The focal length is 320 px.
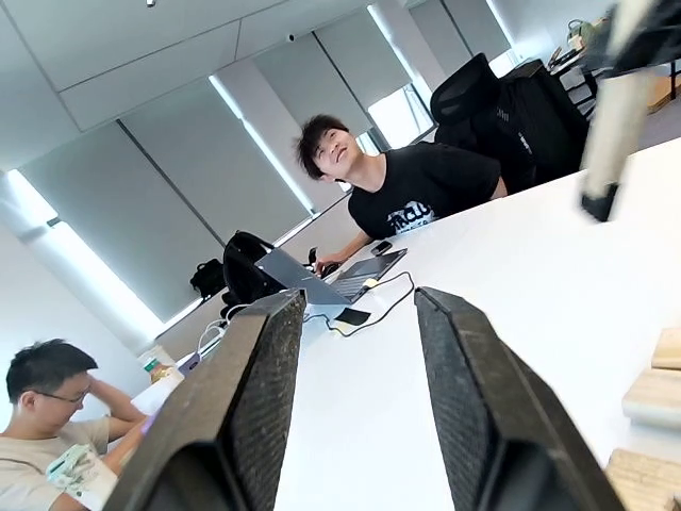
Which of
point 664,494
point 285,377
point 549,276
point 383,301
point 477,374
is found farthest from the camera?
point 383,301

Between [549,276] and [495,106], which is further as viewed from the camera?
[495,106]

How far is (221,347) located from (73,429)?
141.4 centimetres

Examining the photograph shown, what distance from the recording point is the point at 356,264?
1127mm

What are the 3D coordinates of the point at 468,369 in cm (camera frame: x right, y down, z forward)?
(2.3, 1.8, 6.1)

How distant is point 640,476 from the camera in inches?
6.82

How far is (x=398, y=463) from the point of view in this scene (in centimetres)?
31.8

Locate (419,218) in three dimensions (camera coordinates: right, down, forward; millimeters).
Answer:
(227, -186, 1047)

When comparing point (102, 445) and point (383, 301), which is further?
point (102, 445)

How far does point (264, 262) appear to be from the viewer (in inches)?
34.24

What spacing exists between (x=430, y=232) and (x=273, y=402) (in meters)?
0.92

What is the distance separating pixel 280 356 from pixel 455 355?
0.04 metres

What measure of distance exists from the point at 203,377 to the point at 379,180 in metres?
1.06

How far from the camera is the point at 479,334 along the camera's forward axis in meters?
0.07

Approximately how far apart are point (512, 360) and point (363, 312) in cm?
66.9

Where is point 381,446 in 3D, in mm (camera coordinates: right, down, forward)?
(34, 185, 351)

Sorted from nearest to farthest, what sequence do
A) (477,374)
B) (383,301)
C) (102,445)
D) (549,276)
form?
(477,374), (549,276), (383,301), (102,445)

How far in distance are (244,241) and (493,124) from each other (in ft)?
3.52

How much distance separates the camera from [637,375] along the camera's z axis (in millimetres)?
248

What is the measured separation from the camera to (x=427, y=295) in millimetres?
91

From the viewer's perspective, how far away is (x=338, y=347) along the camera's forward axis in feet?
2.14

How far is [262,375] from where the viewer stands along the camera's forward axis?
0.07 metres
